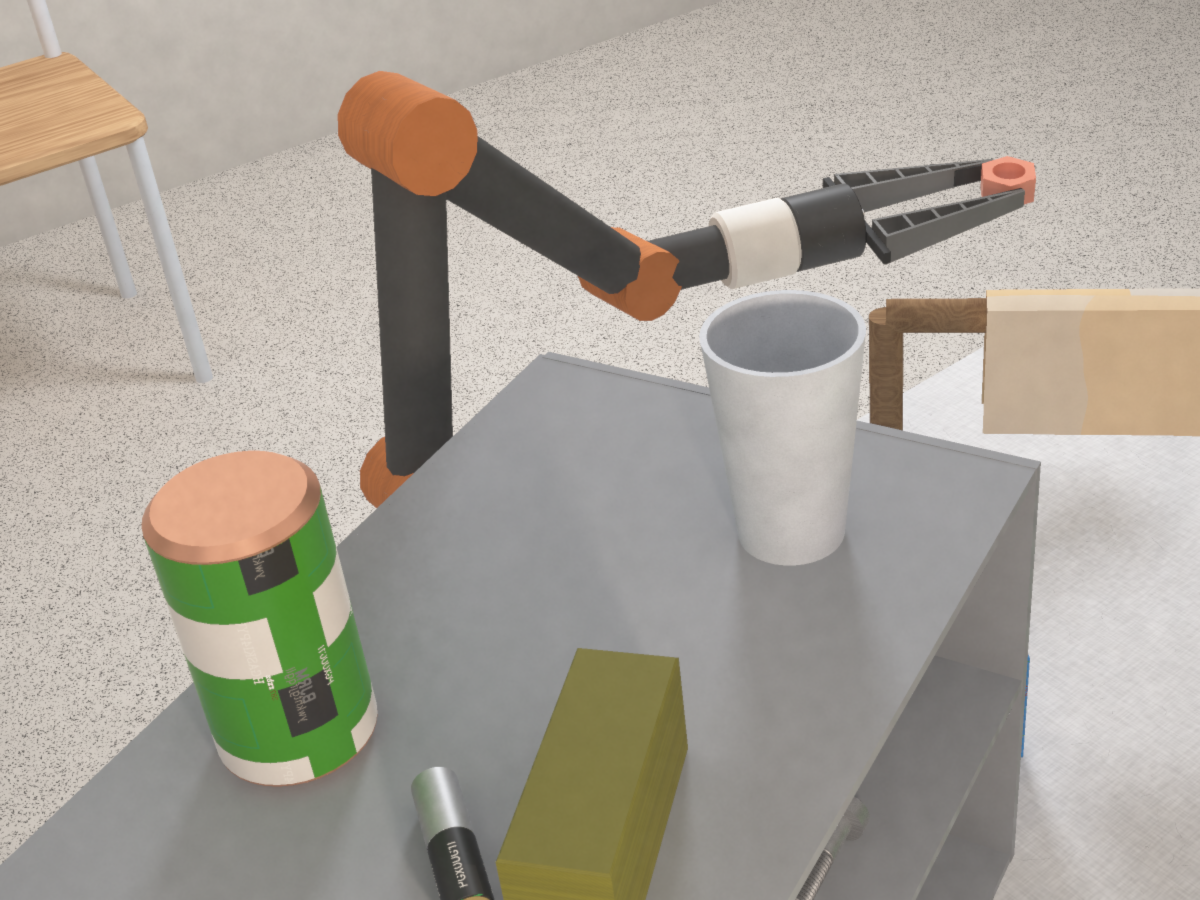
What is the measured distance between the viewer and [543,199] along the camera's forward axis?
96.8 centimetres

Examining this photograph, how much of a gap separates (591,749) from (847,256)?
0.69 m

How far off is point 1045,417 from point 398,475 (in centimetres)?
40.3

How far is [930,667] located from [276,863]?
38.4 cm

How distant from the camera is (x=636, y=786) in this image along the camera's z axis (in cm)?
54.1

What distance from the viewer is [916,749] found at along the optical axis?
31.07 inches

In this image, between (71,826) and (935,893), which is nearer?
(71,826)

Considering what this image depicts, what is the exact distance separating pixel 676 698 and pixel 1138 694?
51.4 cm

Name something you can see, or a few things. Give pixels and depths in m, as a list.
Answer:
- cup (786, 417): 0.648 m
- can (263, 615): 0.573 m

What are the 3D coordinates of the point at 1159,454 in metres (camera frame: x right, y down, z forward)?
(0.423, 0.003, 1.196)

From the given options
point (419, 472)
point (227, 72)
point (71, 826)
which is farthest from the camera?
point (227, 72)

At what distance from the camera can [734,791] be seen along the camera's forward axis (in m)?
0.60

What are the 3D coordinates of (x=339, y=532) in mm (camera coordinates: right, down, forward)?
(-369, 117, 2241)

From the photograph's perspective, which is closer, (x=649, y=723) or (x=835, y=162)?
(x=649, y=723)

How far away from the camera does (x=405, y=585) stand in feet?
2.37

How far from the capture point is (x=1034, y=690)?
3.312 feet

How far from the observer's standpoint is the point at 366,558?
74.1 centimetres

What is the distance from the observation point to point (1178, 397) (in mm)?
966
